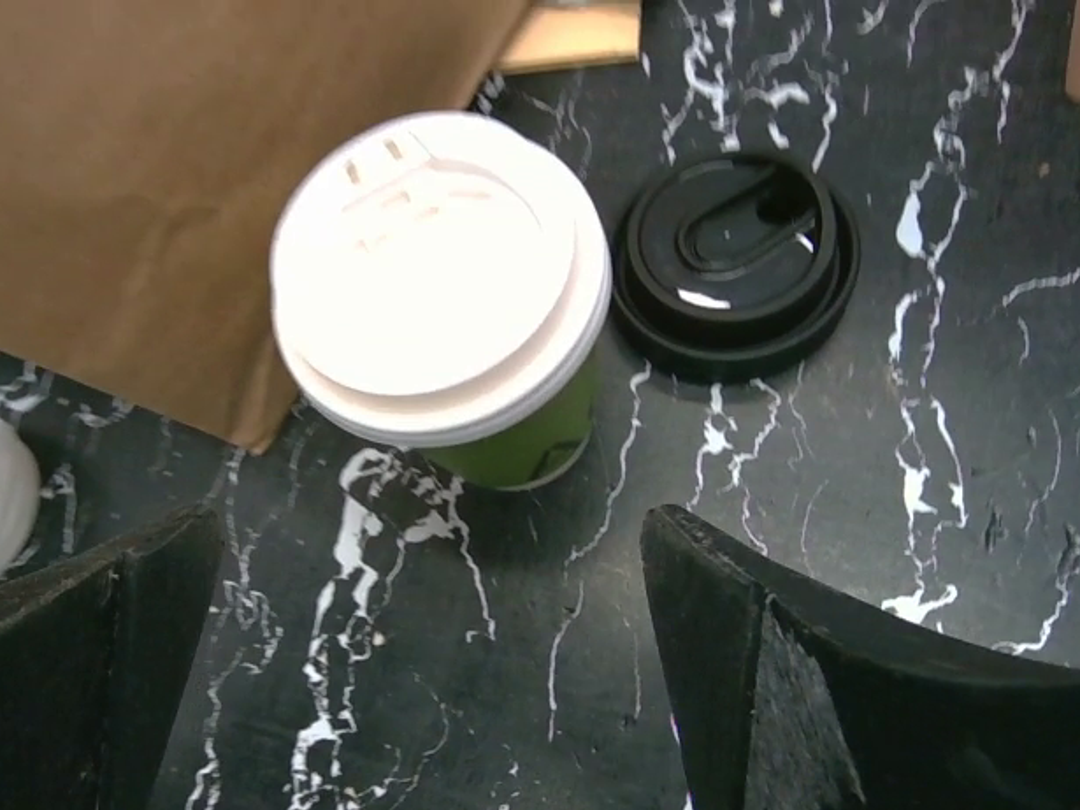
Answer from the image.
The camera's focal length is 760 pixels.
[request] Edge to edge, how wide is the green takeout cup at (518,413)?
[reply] roughly 0.087 meters
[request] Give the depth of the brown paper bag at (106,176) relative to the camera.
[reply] roughly 0.205 meters
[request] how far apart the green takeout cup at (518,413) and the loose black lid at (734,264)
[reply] roughly 0.123 meters
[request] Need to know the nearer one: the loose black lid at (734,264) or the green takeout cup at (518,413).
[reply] the green takeout cup
